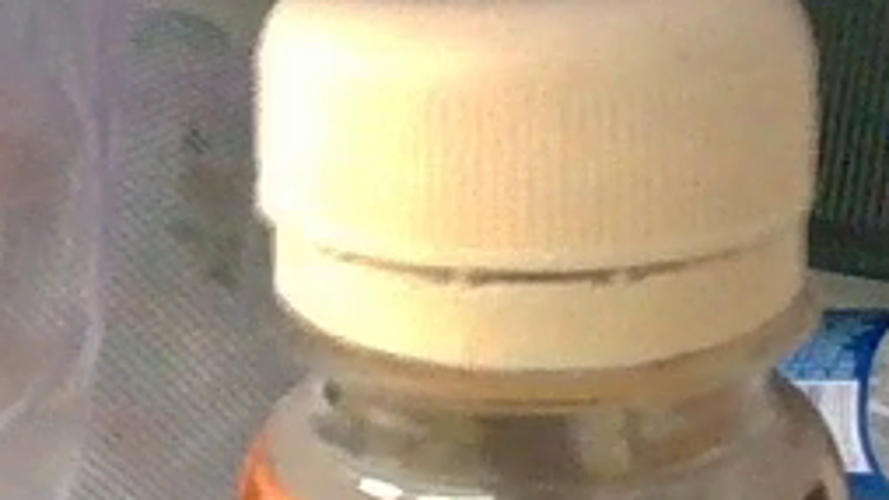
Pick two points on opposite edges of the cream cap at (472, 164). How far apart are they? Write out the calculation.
Physical span ≈ 3.1 cm
Opposite edges: (260, 164), (813, 164)
Apparent span = 813 - 260 = 553 px
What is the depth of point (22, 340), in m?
0.370
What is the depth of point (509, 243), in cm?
6.9
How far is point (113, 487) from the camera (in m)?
0.393
